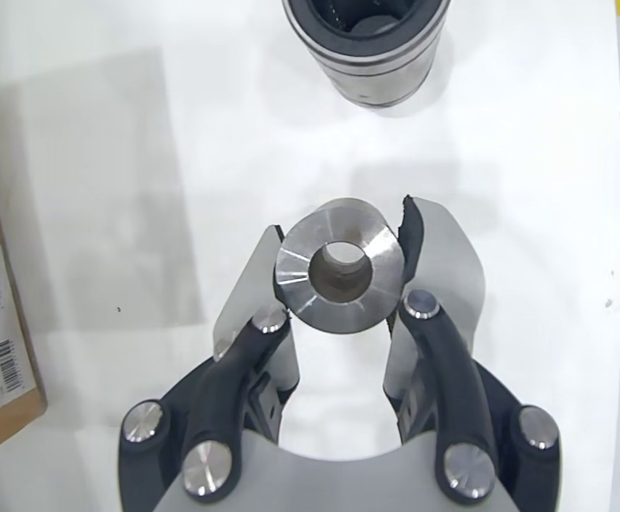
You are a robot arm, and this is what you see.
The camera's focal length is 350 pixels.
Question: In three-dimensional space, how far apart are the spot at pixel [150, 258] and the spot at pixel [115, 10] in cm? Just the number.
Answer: 13.8

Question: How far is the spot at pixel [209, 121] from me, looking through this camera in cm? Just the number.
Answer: 18.6

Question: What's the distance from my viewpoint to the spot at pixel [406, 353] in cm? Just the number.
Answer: 8.3

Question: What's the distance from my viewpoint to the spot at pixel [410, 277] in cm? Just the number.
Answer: 9.0

